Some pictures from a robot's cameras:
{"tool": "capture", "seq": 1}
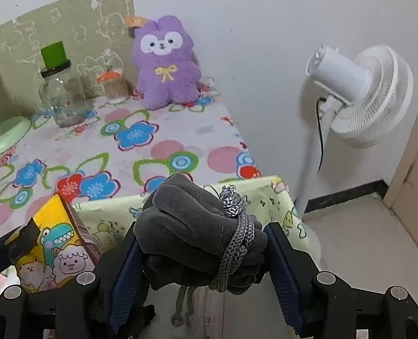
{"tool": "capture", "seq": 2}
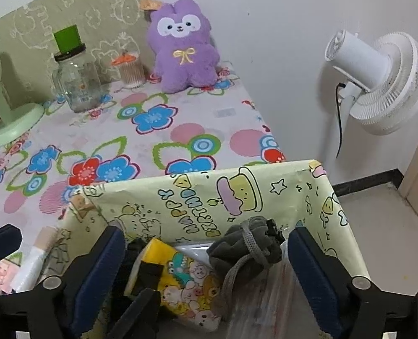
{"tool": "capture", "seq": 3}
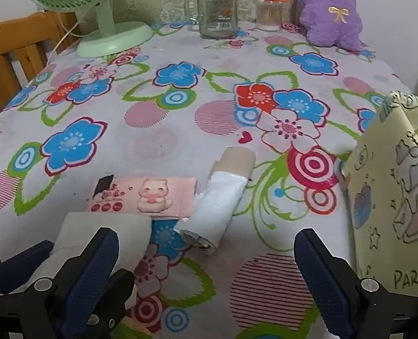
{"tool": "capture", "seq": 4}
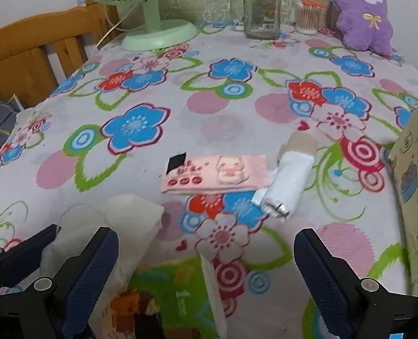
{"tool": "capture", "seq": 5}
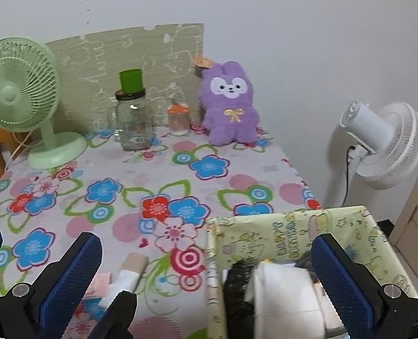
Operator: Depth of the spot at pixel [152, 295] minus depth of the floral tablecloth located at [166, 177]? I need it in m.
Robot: My estimate is -0.215 m.
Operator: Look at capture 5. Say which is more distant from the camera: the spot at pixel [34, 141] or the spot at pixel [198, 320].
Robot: The more distant is the spot at pixel [34, 141].
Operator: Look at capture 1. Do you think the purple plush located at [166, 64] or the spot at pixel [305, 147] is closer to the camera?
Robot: The purple plush located at [166, 64] is in front.
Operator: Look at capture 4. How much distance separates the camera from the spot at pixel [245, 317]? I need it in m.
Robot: Approximately 0.147 m.
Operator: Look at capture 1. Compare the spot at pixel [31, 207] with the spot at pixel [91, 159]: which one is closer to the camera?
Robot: The spot at pixel [31, 207] is in front.
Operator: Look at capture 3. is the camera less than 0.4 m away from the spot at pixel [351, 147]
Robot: Yes
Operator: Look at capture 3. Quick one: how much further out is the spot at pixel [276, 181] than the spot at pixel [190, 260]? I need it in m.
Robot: Close to 0.044 m.
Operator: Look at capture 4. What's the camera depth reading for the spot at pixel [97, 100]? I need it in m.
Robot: 0.349 m or so.
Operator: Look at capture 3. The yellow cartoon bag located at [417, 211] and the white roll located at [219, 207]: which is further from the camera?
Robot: The white roll.
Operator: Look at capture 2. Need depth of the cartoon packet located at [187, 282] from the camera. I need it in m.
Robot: Maybe 0.181 m.
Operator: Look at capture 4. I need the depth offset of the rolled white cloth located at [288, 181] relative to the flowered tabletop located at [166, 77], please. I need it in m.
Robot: -0.179 m.
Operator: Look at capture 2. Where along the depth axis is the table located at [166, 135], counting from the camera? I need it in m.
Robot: I'd say 0.399 m.
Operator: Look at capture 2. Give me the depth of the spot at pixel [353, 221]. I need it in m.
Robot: That's 1.048 m.
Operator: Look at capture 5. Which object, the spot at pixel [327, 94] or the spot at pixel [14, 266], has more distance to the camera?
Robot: My answer is the spot at pixel [327, 94].
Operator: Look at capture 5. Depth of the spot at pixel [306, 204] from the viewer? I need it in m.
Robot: Around 0.433 m.
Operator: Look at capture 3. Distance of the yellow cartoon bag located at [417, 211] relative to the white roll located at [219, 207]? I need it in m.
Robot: It's about 0.128 m.
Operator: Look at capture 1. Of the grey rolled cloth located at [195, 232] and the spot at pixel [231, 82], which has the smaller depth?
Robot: The grey rolled cloth located at [195, 232] is nearer.
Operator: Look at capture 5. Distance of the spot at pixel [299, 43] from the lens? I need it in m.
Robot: Depth: 0.645 m.
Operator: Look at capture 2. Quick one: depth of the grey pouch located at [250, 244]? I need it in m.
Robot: The depth is 0.177 m.
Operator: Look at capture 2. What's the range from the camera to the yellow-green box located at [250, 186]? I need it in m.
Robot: About 0.192 m.
